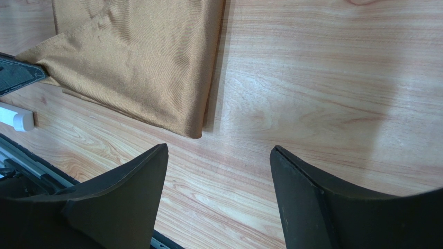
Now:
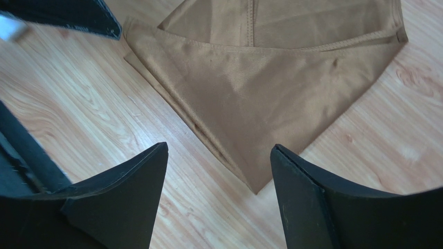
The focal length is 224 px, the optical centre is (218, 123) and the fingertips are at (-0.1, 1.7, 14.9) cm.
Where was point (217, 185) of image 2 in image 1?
[176, 147]
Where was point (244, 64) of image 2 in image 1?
[112, 19]
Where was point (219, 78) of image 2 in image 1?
[111, 45]
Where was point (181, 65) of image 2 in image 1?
[77, 63]
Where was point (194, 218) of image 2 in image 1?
[180, 187]
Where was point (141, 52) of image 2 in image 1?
[57, 75]
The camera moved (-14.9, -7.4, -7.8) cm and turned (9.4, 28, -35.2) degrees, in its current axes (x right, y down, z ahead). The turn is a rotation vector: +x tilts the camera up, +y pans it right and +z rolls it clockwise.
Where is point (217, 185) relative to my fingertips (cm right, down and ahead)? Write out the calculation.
Same point in image 1: (176, 147)
Lens distortion: small
Corrected for the turn = (176, 147) rotated by (-9.4, -28, 35.2) degrees = (22, 117)
Shift in x = 22 − 217 = -195 px
Pixels from centre = 22 − 218 = -196 px
Depth = (focal length × move right − pixels from centre × move ahead) / shift = (224 × (-14.9) − (-196) × (-7.8)) / (-195) = (-3337.6 − 1528.8) / (-195) = -4866.4 / (-195) = 25.0 cm
Right of the camera = (x − centre x) × depth / focal length = (217 − 218) × 25.0 / 224 = -0.1 cm
Down from the camera = (y − centre y) × depth / focal length = (185 − 123) × 25.0 / 224 = 6.9 cm
Offset = (right, down, depth) − fingertips = (-0.1, 6.9, 25.0) − (-0.1, 1.7, 14.9) = (0.0, 5.2, 10.1) cm
Would the fingertips close on that exact spot? no
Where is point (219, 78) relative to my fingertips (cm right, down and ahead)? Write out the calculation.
Same point in image 1: (111, 45)
Lens distortion: small
Corrected for the turn = (111, 45) rotated by (-9.4, -28, 35.2) degrees = (35, -35)
Shift in x = 35 − 219 = -184 px
Pixels from centre = 35 − 218 = -183 px
Depth = (focal length × move right − pixels from centre × move ahead) / shift = (224 × (-14.9) − (-183) × (-7.8)) / (-184) = (-3337.6 − 1427.4) / (-184) = -4765 / (-184) = 25.9 cm
Right of the camera = (x − centre x) × depth / focal length = (219 − 218) × 25.9 / 224 = 0.1 cm
Down from the camera = (y − centre y) × depth / focal length = (78 − 123) × 25.9 / 224 = -5.2 cm
Offset = (right, down, depth) − fingertips = (0.1, -5.2, 25.9) − (-0.1, 1.7, 14.9) = (0.2, -6.9, 11.0) cm
Would the fingertips close on that exact spot? no
